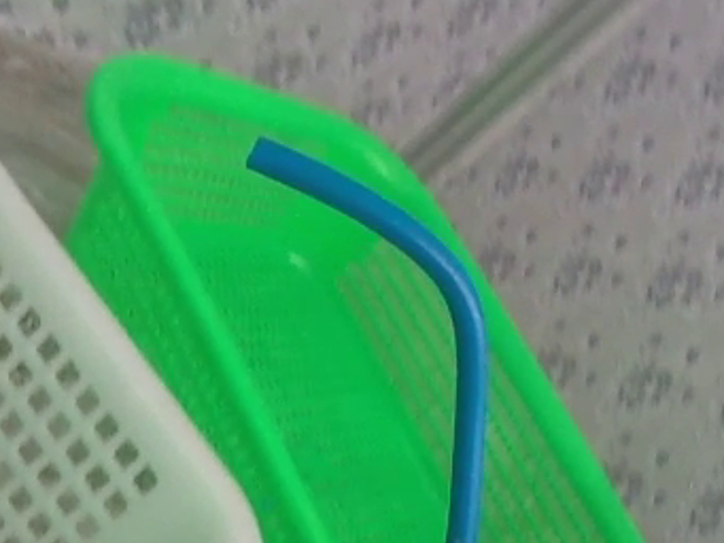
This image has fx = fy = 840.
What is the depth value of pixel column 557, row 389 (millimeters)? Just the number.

717

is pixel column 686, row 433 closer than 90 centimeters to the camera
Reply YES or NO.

YES.

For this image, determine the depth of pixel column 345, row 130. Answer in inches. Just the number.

21.0

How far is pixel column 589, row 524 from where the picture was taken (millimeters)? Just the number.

477

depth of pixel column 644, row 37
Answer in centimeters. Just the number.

71.8

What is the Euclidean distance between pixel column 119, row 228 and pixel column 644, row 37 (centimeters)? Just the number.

52.0

